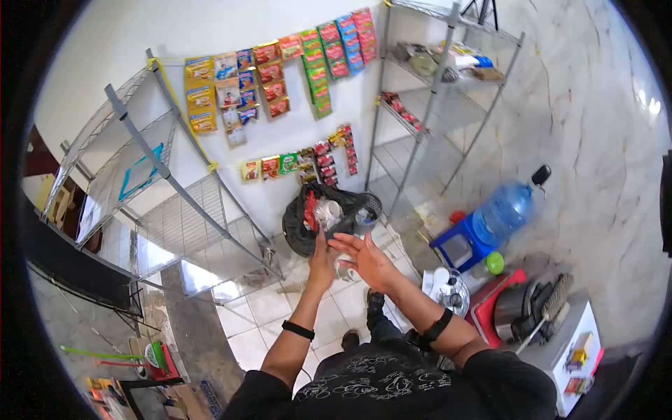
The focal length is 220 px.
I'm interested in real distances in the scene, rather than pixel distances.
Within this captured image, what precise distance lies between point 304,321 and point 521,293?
3.465 feet

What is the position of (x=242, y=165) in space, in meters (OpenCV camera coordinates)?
(-0.487, -0.175, 0.876)

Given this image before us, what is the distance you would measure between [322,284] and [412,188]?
54.15 inches

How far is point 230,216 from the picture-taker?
1.08m

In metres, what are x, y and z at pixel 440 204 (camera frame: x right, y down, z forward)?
(0.776, 0.004, 1.726)

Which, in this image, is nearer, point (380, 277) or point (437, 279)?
point (380, 277)

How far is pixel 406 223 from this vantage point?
1664 mm

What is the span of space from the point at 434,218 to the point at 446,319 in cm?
142.6

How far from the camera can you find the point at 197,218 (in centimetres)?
73.7

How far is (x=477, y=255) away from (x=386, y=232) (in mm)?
714

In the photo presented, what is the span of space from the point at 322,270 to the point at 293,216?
61.4cm

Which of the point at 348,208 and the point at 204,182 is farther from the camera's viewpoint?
the point at 348,208

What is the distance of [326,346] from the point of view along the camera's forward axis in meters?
1.20

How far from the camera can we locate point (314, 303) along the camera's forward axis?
467mm

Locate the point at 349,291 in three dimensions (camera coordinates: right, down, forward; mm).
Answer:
(-6, 597, 1394)

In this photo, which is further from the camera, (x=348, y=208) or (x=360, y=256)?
(x=348, y=208)

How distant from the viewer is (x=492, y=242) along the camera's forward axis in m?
1.10

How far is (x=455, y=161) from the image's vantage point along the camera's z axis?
58.84 inches

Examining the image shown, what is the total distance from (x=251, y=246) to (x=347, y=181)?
764 mm

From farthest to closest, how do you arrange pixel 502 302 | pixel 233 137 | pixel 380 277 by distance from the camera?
pixel 502 302 > pixel 233 137 > pixel 380 277

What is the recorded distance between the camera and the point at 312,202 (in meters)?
1.18

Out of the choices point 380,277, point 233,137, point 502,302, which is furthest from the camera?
point 502,302

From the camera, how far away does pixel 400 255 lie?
1531mm
